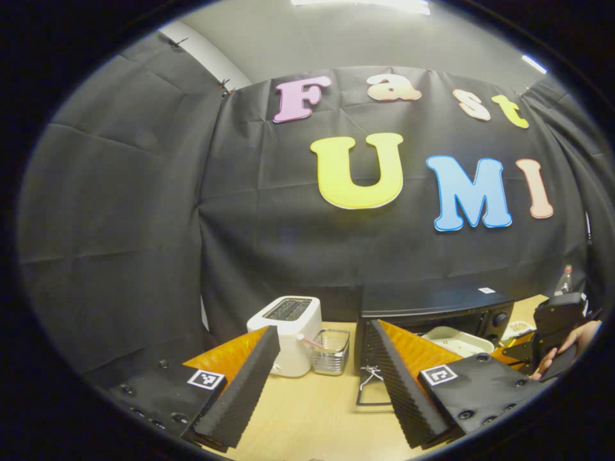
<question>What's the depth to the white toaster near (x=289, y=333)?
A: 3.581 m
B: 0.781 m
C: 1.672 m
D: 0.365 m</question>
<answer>D: 0.365 m</answer>
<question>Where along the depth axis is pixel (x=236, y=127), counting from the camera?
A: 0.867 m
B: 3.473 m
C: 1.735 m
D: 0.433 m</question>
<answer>A: 0.867 m</answer>
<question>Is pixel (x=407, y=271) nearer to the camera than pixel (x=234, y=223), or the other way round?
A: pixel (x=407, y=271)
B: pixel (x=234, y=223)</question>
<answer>A: pixel (x=407, y=271)</answer>
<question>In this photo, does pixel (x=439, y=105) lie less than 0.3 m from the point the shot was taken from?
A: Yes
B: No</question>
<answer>B: No</answer>
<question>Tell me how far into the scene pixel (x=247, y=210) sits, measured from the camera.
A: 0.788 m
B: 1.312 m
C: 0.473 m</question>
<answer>A: 0.788 m</answer>
